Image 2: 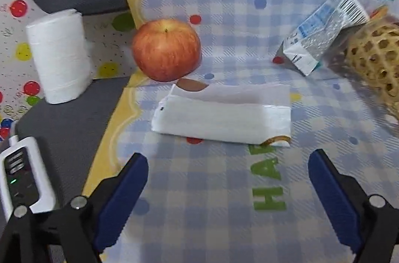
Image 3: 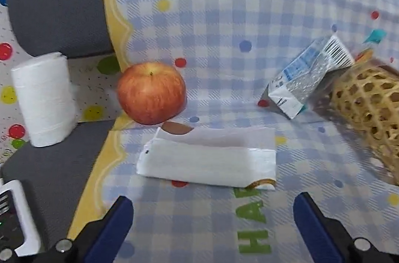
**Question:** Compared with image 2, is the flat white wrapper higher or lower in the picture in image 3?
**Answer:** Lower

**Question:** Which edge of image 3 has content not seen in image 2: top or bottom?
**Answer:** Top

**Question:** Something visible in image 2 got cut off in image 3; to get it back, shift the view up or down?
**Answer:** Down

